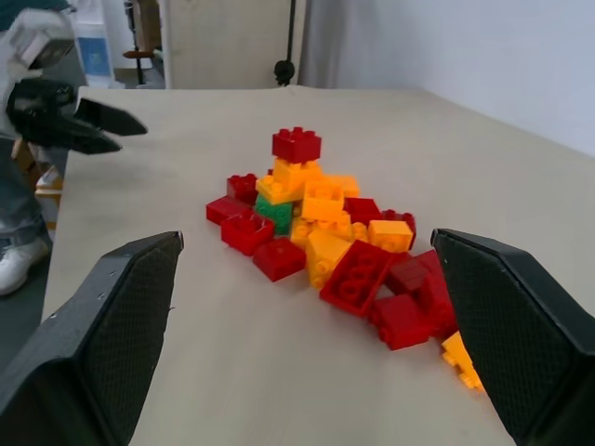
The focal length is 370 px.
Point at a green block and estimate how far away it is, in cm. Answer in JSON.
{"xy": [280, 213], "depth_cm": 31.3}
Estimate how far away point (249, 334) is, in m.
0.23
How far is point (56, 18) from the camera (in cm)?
32.0
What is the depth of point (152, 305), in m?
0.08
